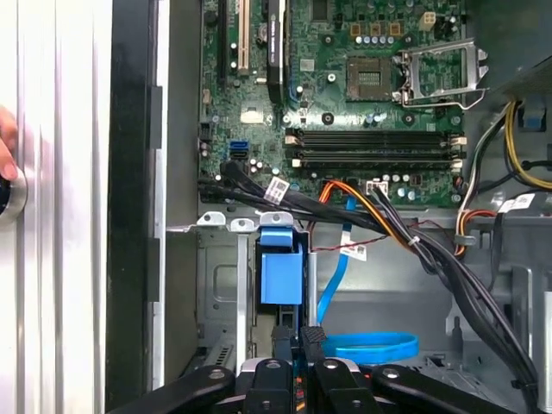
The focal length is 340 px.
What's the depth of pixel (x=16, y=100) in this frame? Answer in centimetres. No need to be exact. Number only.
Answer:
35
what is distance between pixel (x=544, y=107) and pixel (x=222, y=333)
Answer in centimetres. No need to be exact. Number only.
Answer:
38
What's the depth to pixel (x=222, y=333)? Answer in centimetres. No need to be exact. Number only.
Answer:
34
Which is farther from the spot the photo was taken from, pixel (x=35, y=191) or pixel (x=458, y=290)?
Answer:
pixel (x=35, y=191)
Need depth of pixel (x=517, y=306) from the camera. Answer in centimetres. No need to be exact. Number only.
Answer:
31
